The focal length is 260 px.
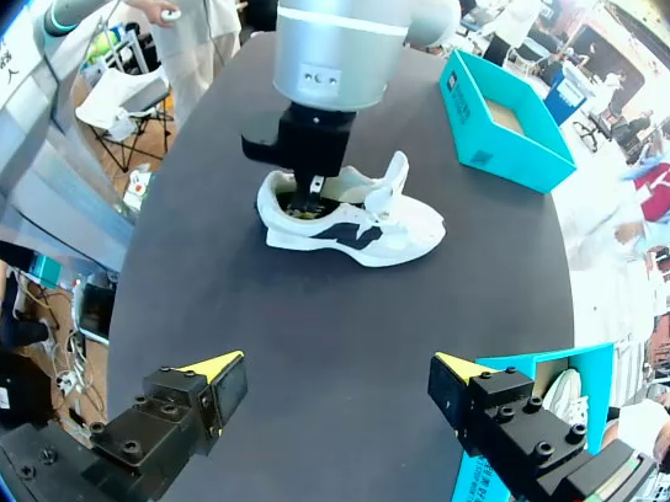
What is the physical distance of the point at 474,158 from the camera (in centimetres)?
48.2

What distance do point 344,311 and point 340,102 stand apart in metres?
0.29

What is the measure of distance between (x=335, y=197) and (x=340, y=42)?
0.780 feet

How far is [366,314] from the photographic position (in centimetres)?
38.0

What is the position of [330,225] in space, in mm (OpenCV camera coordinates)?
(-6, -32, 331)

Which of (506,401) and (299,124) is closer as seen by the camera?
(506,401)

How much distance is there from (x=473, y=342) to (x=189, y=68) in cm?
125.1

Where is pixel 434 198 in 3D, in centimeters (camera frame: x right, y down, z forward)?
(19.0, -10.2, 46.7)

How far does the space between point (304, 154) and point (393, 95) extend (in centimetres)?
49.7

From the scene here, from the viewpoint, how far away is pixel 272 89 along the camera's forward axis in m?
0.55

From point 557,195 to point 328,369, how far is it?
0.77 meters

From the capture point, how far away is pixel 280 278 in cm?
38.7

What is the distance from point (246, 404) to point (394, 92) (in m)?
0.75

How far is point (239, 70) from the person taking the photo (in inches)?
22.65

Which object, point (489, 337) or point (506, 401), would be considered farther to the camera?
point (489, 337)

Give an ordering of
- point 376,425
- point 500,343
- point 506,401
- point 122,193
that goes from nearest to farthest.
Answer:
point 506,401 < point 376,425 < point 500,343 < point 122,193

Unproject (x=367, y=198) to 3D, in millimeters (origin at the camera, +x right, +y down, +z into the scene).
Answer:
(39, -64, 310)

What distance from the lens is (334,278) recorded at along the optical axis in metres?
0.40

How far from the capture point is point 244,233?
407 millimetres

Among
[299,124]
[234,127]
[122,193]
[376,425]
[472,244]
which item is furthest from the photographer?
[122,193]

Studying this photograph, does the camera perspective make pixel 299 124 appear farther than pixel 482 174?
No

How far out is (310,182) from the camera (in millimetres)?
260

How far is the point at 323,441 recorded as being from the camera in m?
0.31
